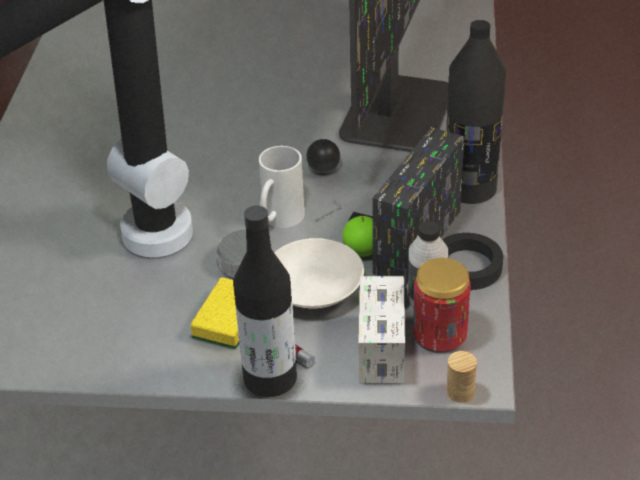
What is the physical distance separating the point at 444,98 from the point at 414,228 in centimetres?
47.9

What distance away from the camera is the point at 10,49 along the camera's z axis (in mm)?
1678

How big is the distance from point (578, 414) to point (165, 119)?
1285 millimetres

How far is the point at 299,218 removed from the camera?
1.965 m

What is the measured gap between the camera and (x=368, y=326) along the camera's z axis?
65.74 inches

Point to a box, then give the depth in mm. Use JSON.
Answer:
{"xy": [381, 330], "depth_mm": 1663}

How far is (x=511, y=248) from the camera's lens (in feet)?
10.934

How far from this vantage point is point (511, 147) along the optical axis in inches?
144.99

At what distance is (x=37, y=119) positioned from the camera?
7.274 feet

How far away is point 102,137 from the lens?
2168 mm

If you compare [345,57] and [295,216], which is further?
[345,57]

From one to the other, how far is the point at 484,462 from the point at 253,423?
55.1 centimetres

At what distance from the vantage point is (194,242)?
194.1 cm

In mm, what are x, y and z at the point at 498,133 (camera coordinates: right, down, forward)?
(283, -169, 1922)

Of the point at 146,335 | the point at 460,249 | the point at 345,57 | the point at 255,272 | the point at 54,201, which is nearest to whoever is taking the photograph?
the point at 255,272

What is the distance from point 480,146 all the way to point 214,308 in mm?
497

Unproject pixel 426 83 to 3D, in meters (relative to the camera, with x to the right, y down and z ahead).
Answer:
(0.197, -0.290, 2.247)

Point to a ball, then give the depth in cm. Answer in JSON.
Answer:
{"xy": [323, 156], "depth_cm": 202.7}

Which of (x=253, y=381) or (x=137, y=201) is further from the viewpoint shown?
(x=137, y=201)
